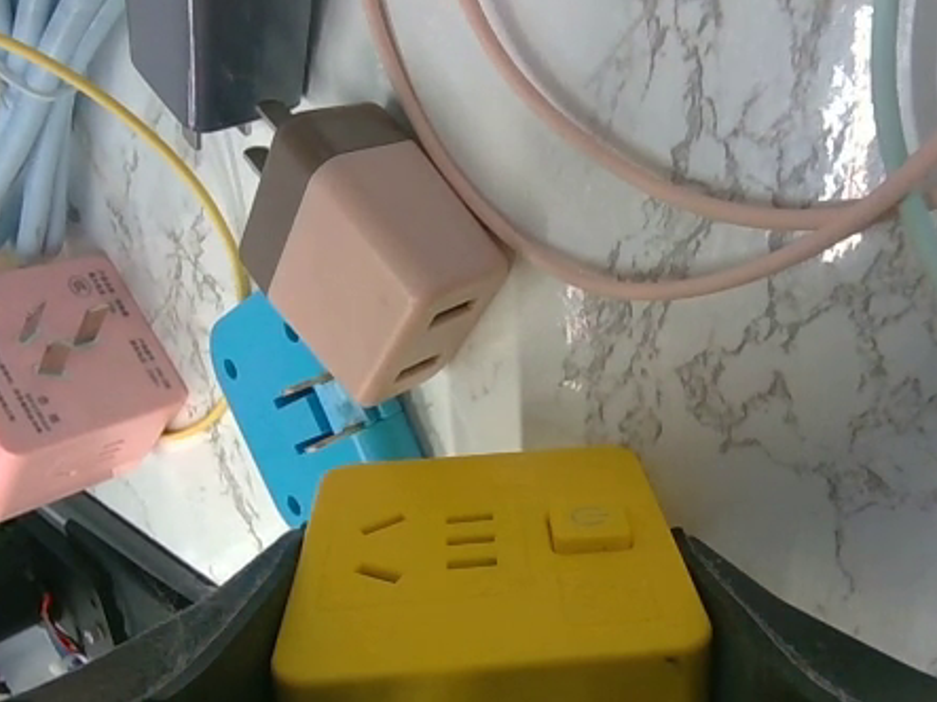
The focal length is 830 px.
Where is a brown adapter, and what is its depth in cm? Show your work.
Pixel: (360, 244)
Edges: (274, 139), (452, 354)
Span in pixels = √((452 − 274)² + (354 − 139)²) = 279 px
Physical span ≈ 5.3 cm
Distance = focal length × physical span / span in pixels = 830 × 5.3 / 279 = 15.8 cm
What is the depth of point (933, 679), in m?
0.083
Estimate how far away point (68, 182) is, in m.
0.280
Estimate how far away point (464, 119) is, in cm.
15.4
